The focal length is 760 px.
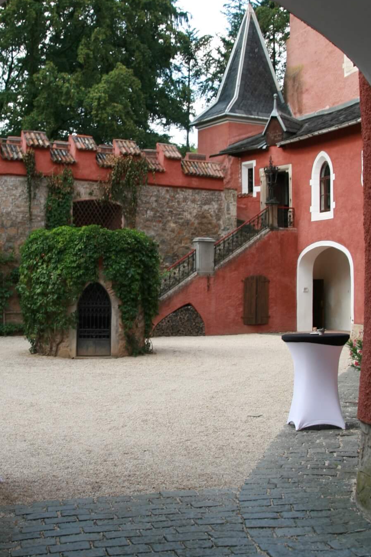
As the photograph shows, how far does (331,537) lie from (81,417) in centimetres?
470

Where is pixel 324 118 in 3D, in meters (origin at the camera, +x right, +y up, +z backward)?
(3.94, 4.56, -21.85)

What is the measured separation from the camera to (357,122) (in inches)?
724

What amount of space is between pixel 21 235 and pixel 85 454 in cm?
1336

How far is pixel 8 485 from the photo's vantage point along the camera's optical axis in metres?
5.54

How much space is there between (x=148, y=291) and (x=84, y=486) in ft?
31.7

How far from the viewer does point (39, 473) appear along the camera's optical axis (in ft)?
19.4

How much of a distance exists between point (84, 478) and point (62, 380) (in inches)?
234

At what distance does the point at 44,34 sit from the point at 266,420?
21274 millimetres

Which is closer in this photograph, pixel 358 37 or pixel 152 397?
pixel 358 37

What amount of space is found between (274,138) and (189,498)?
59.7ft

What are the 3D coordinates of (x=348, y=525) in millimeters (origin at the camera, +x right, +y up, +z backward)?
(947, -1439, -4486)

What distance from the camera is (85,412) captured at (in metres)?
8.83

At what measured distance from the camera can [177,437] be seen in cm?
735

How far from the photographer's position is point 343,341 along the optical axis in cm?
737

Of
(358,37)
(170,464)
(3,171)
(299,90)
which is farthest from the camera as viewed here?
(299,90)

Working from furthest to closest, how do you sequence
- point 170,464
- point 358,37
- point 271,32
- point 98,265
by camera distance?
1. point 271,32
2. point 98,265
3. point 170,464
4. point 358,37

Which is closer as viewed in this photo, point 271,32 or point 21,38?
point 21,38

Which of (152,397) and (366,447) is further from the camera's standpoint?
(152,397)

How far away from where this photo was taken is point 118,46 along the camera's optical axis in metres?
26.7

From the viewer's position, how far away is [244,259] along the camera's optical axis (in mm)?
20386

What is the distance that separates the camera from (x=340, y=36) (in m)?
4.28

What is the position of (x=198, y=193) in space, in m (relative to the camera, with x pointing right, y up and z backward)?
(0.39, 2.46, -22.15)
